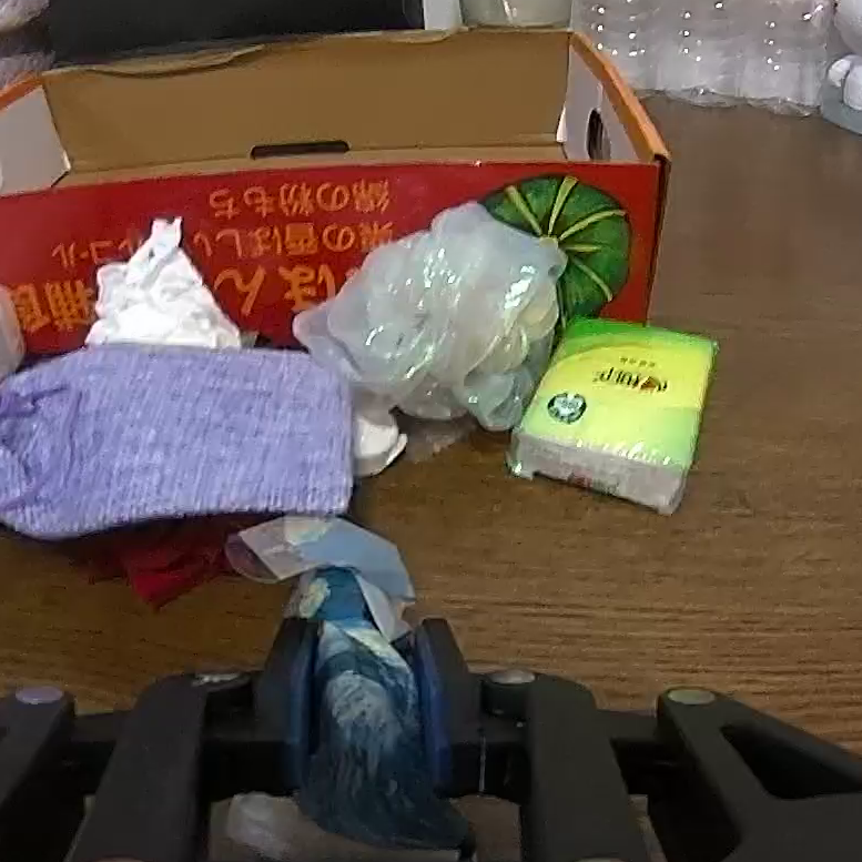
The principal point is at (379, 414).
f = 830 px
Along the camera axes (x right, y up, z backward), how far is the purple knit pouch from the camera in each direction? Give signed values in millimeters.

(-50, 0, -181)

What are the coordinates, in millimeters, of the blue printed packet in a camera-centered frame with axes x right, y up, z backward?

(0, -41, -111)

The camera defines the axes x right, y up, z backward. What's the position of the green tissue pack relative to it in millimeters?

(71, 9, -225)

